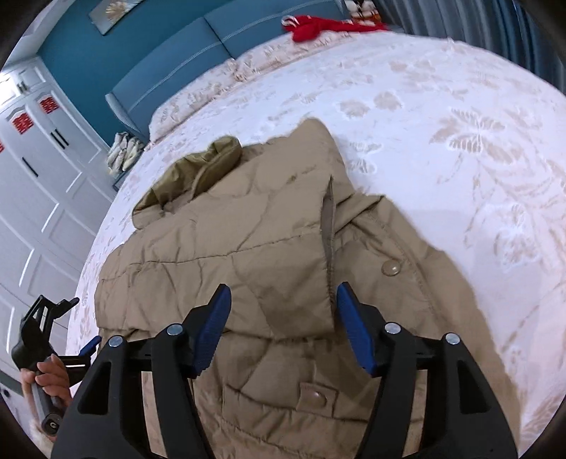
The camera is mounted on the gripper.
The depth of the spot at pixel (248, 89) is 80.2 centimetres.
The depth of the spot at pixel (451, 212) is 15.3 centimetres.
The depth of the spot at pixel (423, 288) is 11.1 centimetres.
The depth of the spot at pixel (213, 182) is 30.0 centimetres.
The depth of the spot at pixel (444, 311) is 9.6 centimetres.
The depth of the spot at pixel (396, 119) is 26.0 centimetres.
